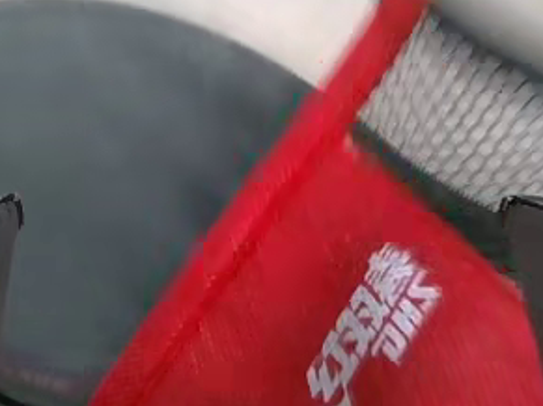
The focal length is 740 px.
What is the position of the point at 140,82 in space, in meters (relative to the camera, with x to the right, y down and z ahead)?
(-0.041, -0.038, 0.228)

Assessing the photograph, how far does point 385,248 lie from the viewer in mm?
164

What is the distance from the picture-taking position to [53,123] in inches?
8.03

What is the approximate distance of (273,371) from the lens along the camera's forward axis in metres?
0.145

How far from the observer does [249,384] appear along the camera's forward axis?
14.3 cm

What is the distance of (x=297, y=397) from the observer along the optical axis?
0.143m

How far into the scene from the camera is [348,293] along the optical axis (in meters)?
0.156

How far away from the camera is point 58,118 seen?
20.6 centimetres

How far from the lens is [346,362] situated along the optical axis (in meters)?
0.148

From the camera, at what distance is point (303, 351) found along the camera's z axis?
5.83 inches
